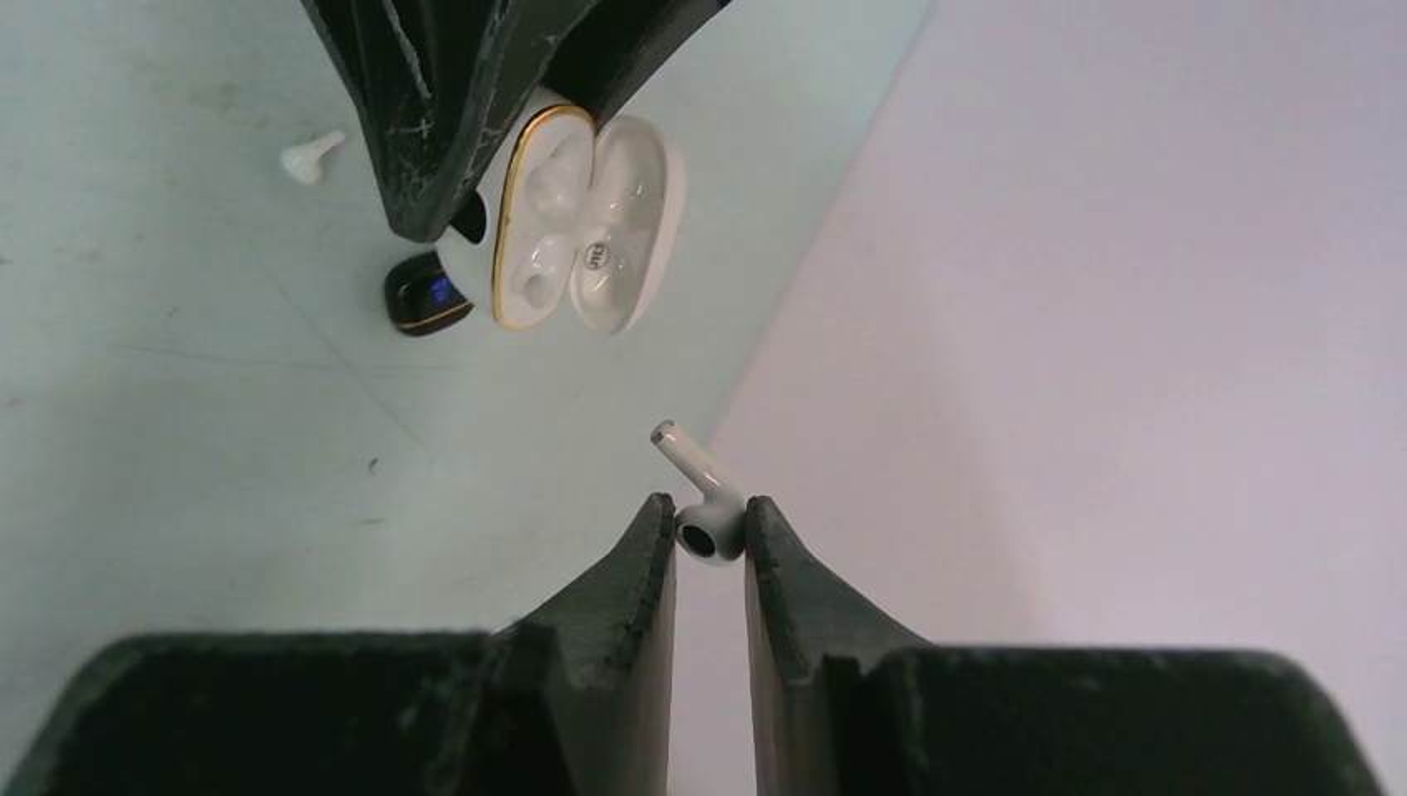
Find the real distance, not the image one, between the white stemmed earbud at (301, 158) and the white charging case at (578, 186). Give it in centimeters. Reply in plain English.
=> It's about 23.7 centimeters.
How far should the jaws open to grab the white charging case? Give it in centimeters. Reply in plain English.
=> Something like 4.6 centimeters.
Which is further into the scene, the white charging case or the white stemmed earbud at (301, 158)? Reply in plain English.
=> The white stemmed earbud is the more distant one.
